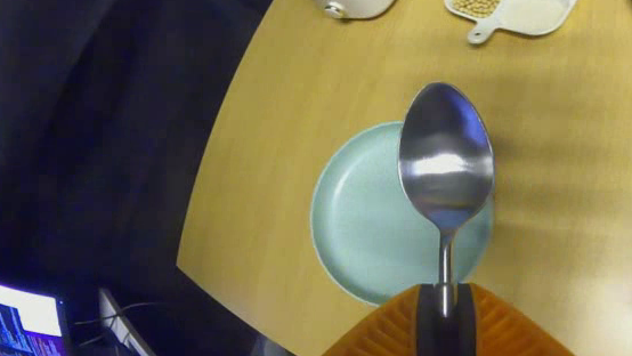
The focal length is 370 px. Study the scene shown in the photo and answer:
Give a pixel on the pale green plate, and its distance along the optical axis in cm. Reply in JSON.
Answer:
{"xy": [355, 220], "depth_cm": 40.8}

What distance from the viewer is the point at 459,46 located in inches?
14.78

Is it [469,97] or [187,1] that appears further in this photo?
[187,1]

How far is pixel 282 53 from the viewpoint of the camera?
1.939 feet

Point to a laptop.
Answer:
(24, 334)

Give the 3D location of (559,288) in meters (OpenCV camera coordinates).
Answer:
(0.193, 0.114, 0.253)

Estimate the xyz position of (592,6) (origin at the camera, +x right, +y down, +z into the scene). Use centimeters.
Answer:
(27.7, -21.2, 27.3)

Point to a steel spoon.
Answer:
(446, 158)

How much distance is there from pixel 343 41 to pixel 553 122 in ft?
1.077

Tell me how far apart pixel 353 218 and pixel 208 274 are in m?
0.321

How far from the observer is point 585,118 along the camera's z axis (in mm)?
266

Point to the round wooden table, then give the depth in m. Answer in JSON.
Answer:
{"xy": [600, 140], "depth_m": 0.254}

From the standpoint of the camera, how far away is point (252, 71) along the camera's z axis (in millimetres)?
633

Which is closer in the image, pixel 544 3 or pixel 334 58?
pixel 544 3

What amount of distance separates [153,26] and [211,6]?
17.5 cm

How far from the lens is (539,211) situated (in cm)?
28.1

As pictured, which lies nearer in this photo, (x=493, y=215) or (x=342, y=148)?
(x=493, y=215)

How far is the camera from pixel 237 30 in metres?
0.960

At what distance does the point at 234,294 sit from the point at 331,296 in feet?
0.631

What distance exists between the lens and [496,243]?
30.1 centimetres

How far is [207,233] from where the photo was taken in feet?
1.999
